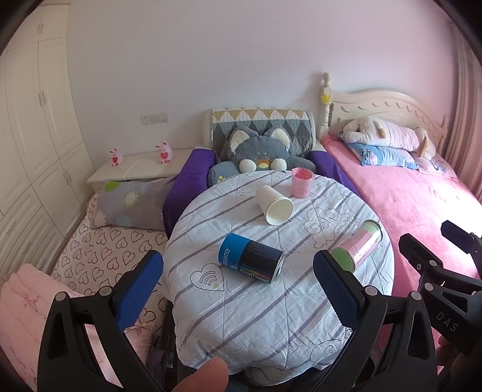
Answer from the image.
Input: A gripper starting at the camera moves straight at a fixed speed. Which of the grey plush cat or the upright pink cup at (301,182) takes less time to reach?
a) the grey plush cat b) the upright pink cup
Output: b)
Input: If the camera focused exactly on the white paper cup at (275,206), would the grey plush cat be blurred because it lies behind the focus or in front of the focus?
a) in front of the focus b) behind the focus
Output: b)
